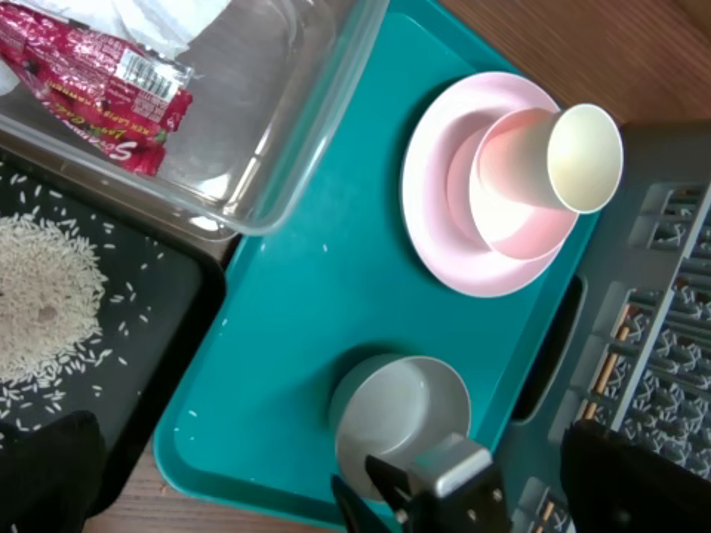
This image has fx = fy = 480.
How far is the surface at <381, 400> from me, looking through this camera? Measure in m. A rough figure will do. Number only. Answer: 0.41
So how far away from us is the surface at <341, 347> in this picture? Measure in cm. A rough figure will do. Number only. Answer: 39
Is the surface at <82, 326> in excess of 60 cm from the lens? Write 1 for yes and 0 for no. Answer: 0
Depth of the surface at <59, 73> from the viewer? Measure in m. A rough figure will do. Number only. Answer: 0.24
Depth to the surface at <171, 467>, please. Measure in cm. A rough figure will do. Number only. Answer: 34
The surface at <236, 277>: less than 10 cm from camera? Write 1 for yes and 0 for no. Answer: 0
